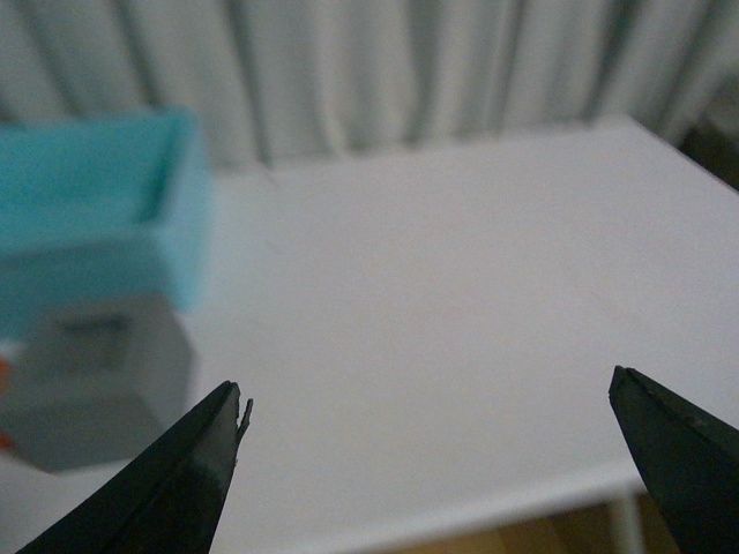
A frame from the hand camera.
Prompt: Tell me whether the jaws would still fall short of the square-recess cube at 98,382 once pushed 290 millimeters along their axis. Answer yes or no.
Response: No

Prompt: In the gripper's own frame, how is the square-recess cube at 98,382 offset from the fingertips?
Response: Left by 0.184 meters, then down by 0.133 meters, then forward by 0.146 meters

